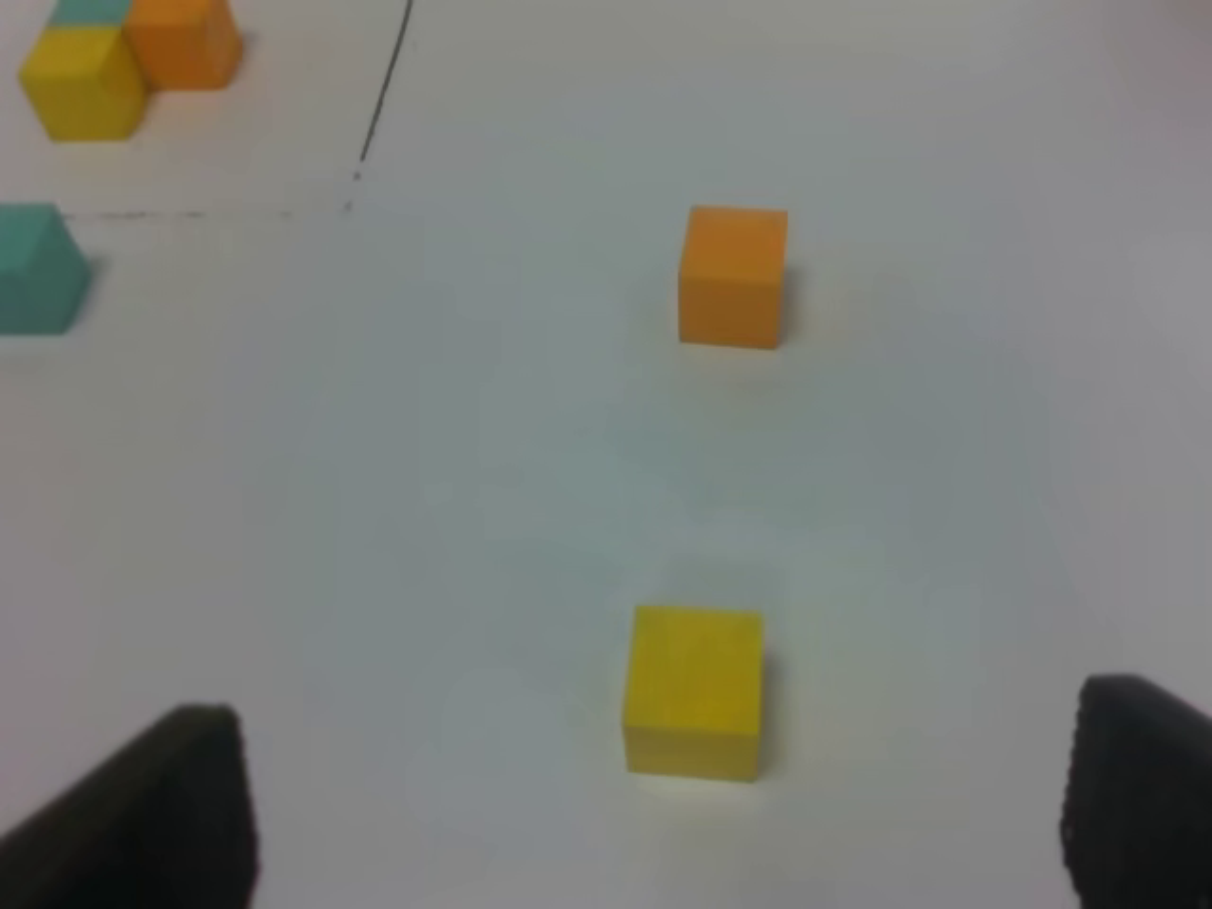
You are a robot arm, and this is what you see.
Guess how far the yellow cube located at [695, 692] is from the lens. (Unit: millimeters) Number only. 315
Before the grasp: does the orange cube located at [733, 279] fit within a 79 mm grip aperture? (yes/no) yes
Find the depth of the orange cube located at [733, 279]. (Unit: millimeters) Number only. 411
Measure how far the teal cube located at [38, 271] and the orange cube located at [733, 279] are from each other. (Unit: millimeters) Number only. 266
